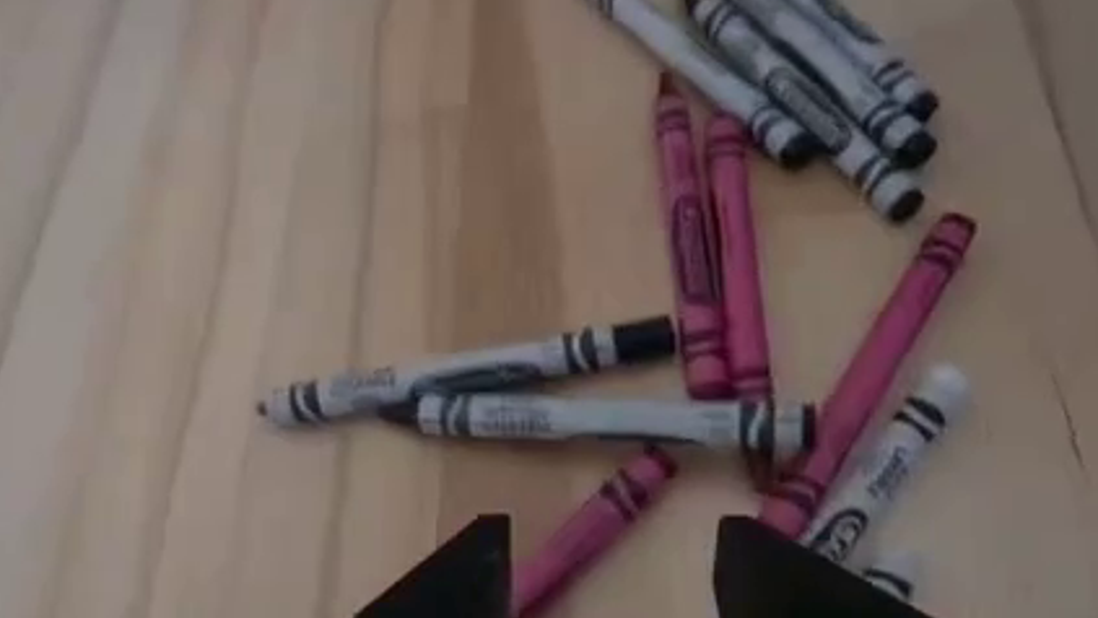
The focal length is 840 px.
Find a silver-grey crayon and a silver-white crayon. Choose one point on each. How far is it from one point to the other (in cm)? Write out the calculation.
Silver-grey crayon: at (502, 367), depth ≈ 17.8 cm
Silver-white crayon: at (907, 81), depth ≈ 19.1 cm
Gap in the image plane ≈ 11.3 cm
Depth gap = 19.1 - 17.8 = 1.3 cm
Distance = √(gap in the image plane² + depth gap²) = √(11.3² + 1.3²) = 11.4 cm
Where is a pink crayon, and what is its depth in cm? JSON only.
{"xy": [865, 380], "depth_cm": 16.4}
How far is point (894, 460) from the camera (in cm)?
15.6
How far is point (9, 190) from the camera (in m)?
0.23
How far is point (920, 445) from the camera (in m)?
0.16
